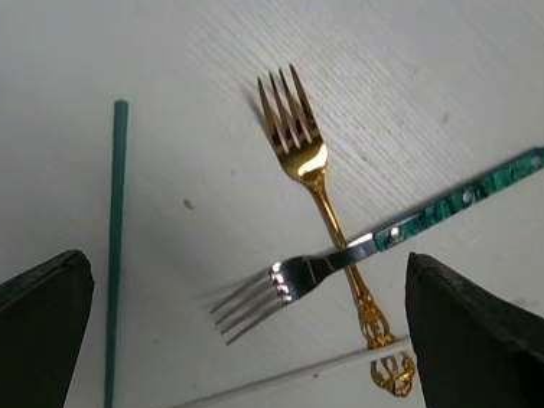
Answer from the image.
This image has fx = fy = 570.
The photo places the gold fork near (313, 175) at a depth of 31.6 cm.
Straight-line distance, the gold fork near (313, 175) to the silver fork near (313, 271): 5.4 cm.
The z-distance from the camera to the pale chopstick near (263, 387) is 32.7 cm.
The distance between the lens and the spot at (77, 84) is 30.1 cm.
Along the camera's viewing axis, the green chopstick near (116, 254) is 31.2 cm out.
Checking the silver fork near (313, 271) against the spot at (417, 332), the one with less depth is the spot at (417, 332).
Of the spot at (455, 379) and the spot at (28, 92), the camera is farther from the spot at (28, 92).
